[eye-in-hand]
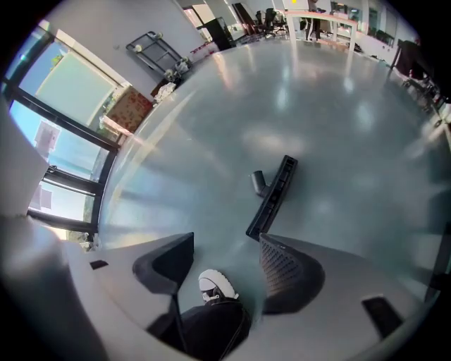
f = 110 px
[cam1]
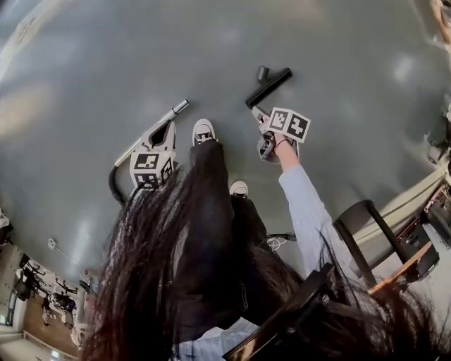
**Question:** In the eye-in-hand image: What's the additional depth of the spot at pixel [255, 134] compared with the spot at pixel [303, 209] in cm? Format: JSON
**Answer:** {"estimate_cm": 12.5}

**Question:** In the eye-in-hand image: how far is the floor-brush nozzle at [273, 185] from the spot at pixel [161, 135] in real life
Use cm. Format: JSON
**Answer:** {"estimate_cm": 84.3}

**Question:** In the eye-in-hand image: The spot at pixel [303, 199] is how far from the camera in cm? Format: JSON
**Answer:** {"estimate_cm": 25.7}

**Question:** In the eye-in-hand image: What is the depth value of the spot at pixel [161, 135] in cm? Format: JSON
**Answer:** {"estimate_cm": 69.7}

